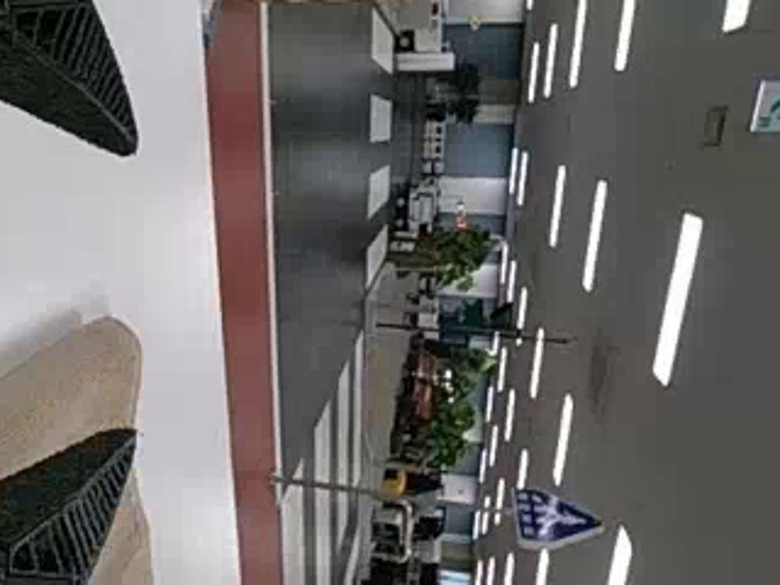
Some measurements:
Estimate the sign seen at column 559, row 525's real width, not how big it looks in the image.
A) 0.47m B) 0.97m
Answer: A) 0.47m
What's the z-distance of the sign seen at column 559, row 525 from the camera?
A) 2.98m B) 14.29m C) 6.53m D) 31.28m
Answer: A) 2.98m
